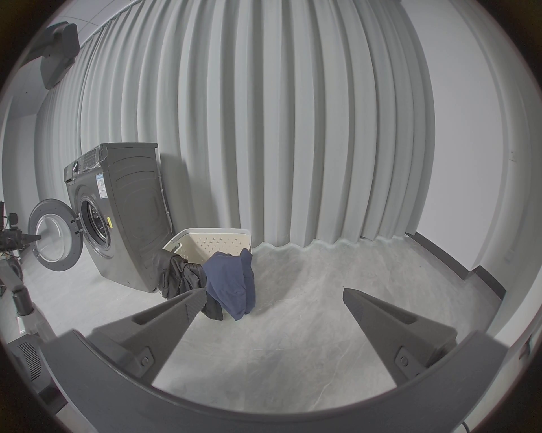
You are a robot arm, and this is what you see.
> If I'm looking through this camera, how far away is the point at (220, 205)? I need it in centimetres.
104 cm
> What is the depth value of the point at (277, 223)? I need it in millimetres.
1075 mm
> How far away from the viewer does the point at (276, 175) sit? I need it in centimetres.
95 cm
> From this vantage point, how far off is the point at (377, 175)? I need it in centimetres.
97 cm
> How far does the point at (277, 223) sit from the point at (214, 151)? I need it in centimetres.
67 cm
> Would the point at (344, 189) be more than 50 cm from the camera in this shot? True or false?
true
